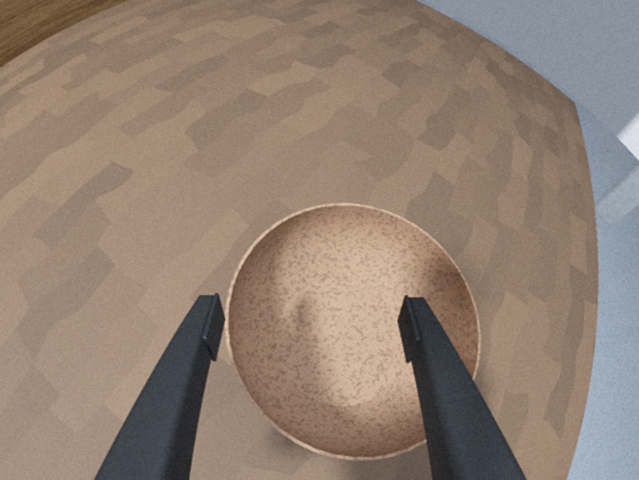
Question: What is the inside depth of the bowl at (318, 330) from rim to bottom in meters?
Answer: 0.050

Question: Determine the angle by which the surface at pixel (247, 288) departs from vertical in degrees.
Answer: 21

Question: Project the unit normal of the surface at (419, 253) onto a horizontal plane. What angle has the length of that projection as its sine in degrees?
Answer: 79

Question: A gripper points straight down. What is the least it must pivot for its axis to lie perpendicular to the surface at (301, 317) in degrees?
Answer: 0

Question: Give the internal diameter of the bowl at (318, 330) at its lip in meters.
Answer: 0.139

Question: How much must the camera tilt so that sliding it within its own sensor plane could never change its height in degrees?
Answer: 32

